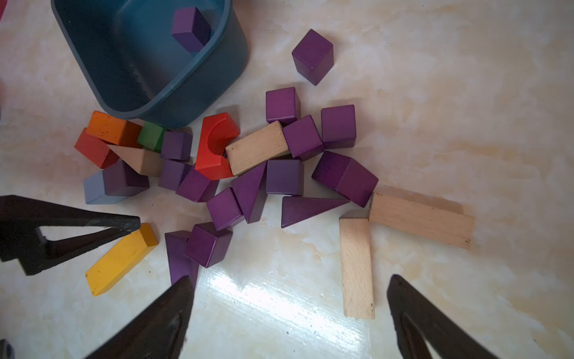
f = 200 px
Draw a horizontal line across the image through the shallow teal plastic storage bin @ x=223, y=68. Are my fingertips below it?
yes
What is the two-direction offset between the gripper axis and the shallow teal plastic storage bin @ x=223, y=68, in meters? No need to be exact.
0.07 to the left; 0.09 up
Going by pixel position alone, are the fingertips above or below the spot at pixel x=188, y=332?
above
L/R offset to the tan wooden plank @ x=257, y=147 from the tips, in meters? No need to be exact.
0.03 to the left
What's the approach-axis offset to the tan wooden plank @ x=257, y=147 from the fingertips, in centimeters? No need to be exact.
12
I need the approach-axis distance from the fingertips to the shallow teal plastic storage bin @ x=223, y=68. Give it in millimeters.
166
